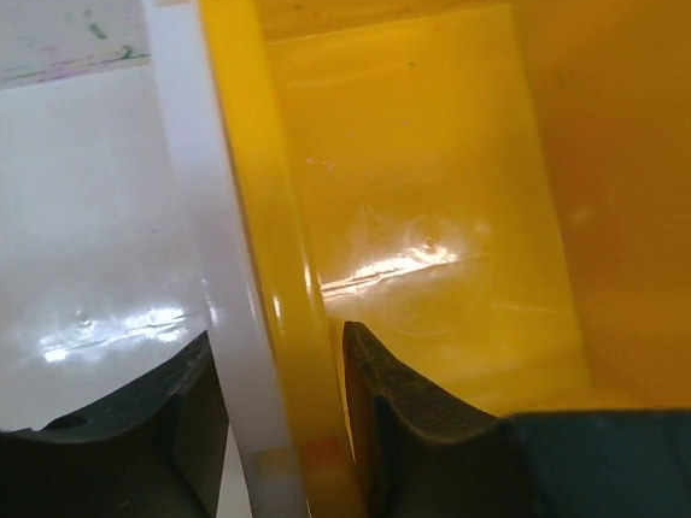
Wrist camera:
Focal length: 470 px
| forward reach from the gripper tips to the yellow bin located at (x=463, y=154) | 63mm |
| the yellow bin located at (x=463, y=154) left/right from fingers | 63mm right |
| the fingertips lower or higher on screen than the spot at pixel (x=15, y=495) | higher |
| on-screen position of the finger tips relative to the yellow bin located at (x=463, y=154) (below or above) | below |
